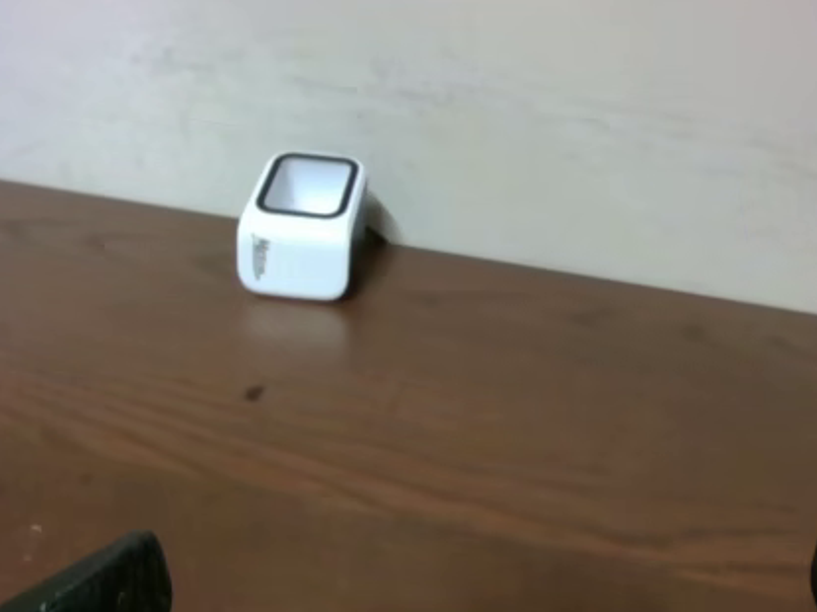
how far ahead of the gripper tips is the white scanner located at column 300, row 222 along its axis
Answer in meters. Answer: 0.397 meters ahead.
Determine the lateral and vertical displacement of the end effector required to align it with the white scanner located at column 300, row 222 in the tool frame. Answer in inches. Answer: Shift 5.3 inches to the left and 1.7 inches down.
